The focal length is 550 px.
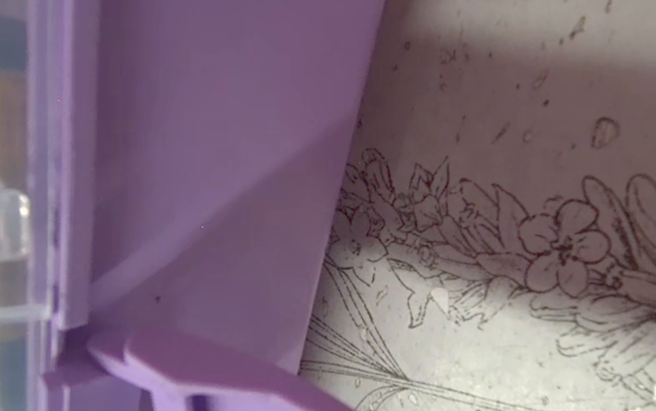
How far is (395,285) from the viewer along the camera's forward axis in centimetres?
16.2

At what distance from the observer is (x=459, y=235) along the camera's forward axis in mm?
148

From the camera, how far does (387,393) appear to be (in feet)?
0.554

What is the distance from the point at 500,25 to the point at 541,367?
80 mm

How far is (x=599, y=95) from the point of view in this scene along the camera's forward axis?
0.124m

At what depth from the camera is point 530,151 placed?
0.134m

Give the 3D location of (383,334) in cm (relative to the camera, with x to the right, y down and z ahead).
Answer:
(1.7, 3.7, 16.7)

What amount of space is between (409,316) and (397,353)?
1.3 cm

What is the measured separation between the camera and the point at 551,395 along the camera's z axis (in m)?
0.137

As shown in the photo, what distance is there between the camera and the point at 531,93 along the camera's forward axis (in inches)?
5.23

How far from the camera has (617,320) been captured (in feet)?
0.412

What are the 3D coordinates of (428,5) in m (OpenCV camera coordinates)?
(0.026, -0.047, 0.146)

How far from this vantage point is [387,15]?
0.155m

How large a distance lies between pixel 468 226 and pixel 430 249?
1.3cm

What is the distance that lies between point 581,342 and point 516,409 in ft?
0.085

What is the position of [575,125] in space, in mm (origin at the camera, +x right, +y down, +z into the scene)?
(57, -17, 127)
